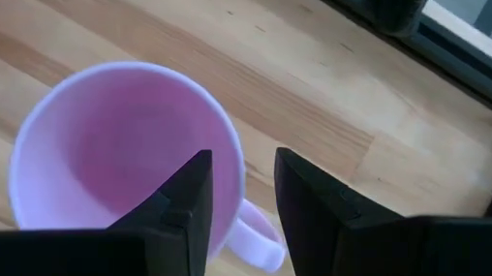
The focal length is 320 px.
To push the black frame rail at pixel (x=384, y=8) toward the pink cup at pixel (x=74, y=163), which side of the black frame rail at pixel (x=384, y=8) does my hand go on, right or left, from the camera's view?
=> right
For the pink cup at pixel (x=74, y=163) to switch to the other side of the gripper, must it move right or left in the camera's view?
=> right
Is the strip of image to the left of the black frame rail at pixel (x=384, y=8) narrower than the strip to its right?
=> no
